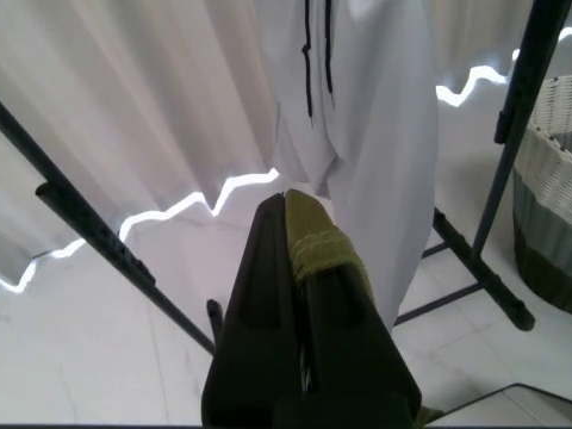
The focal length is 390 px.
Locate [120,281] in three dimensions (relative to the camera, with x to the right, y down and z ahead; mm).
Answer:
(-551, 225, 1245)

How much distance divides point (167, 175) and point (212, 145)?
186 mm

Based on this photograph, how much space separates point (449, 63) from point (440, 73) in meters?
0.042

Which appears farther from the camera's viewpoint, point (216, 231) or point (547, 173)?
point (216, 231)

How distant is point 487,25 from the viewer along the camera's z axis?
1.368 metres

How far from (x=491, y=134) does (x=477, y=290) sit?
1.954 ft

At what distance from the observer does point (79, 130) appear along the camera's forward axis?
106.9 cm

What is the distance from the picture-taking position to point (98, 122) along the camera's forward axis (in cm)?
107.0

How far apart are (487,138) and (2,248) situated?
1675 mm

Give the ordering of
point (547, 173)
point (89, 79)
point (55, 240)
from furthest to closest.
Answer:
point (55, 240)
point (89, 79)
point (547, 173)

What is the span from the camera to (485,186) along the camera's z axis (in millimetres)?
1242

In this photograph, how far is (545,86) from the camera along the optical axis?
82.9cm

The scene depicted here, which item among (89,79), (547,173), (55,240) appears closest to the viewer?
(547,173)

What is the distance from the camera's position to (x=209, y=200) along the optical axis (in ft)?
4.488

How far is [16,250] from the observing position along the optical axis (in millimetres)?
1257

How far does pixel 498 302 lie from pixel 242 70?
0.926 metres

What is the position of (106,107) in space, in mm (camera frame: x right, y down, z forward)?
(-507, -301, 1051)

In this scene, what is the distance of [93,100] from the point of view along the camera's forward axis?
1.023 m

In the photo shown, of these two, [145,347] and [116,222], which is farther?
[116,222]

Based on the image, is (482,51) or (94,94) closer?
(94,94)

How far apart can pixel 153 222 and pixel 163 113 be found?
0.428 meters

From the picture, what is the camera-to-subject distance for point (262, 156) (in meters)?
1.375

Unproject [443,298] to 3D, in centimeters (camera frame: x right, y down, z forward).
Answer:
(40.5, 21.9, 104.2)
